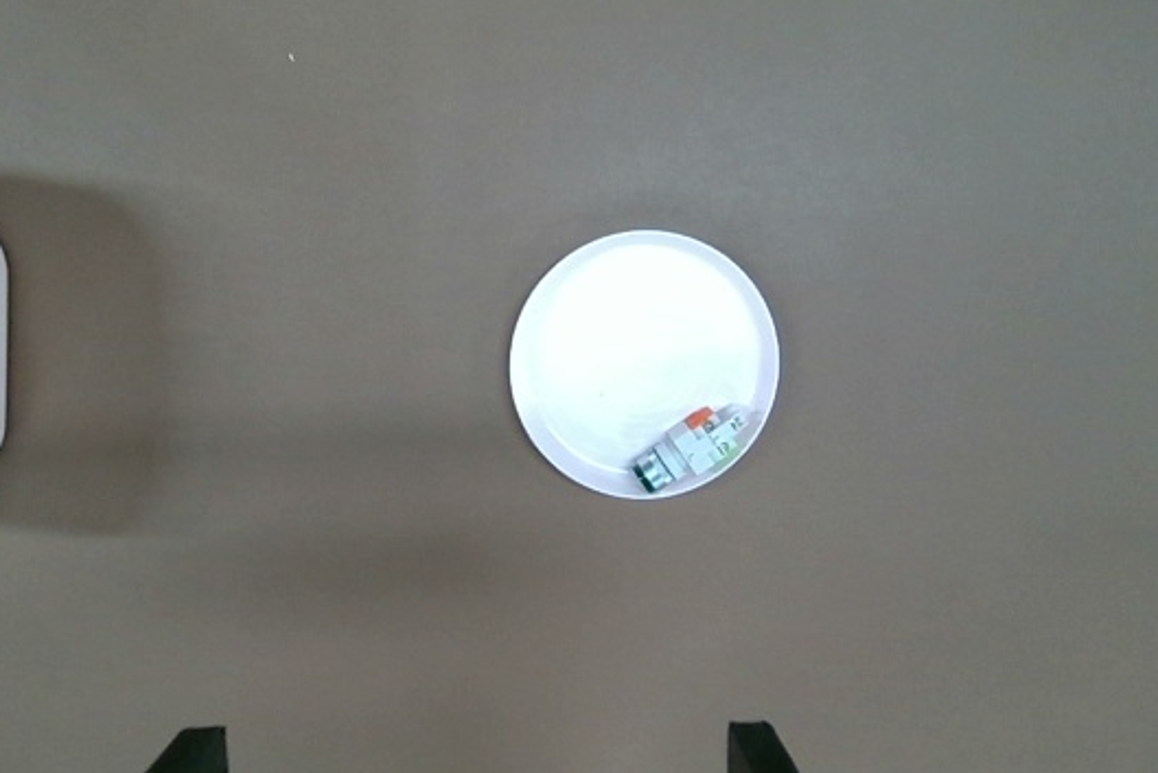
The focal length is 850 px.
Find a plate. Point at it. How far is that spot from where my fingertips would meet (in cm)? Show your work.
Where the fingertips would meet: at (479, 741), depth: about 16.4 cm
Plate: at (644, 331), depth: about 59.3 cm
Ahead = object depth - fingertip depth = 59.3 - 16.4 = 42.9 cm
Right of the fingertips: about 8.7 cm
Down from the fingertips: about -13.0 cm
Straight-line distance = sqrt(ahead^2 + right^2 + down^2) = sqrt(42.9^2 + 8.7^2 + (-13.0)^2) = 45.7 cm
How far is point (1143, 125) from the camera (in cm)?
56.0
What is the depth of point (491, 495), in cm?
61.9
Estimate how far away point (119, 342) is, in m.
0.611
